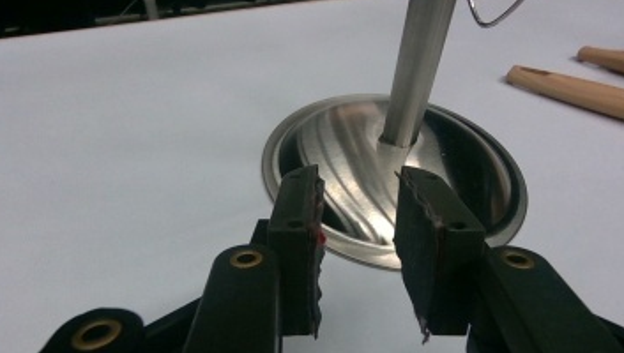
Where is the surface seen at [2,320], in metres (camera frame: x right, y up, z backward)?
(-0.116, -0.054, -0.145)

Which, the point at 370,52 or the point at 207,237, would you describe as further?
the point at 370,52

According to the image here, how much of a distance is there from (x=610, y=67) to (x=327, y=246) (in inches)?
12.87

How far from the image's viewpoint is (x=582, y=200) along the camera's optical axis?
20.6 centimetres

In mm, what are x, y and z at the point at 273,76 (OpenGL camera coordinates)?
(-29, 75, -294)

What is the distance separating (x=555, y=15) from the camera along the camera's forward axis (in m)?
0.436

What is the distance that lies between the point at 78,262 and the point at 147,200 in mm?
42

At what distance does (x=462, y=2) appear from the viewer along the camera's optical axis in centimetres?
44.5

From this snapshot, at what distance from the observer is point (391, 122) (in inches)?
7.77

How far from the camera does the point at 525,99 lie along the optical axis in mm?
285

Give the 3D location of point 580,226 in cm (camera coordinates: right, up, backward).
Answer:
(13.8, -2.6, -19.1)

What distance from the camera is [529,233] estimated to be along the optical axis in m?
0.186

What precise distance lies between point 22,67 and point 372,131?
10.15 inches

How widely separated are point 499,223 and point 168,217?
16.2cm

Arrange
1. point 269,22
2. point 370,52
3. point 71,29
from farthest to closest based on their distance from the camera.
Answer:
point 71,29
point 269,22
point 370,52

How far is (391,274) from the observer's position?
16.6 centimetres

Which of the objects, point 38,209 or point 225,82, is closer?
point 38,209

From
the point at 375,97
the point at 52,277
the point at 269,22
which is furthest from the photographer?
the point at 269,22

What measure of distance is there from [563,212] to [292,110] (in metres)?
0.171

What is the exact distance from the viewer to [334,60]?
318mm

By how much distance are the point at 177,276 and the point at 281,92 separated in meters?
0.158

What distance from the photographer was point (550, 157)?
0.765ft

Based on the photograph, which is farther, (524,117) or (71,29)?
(71,29)
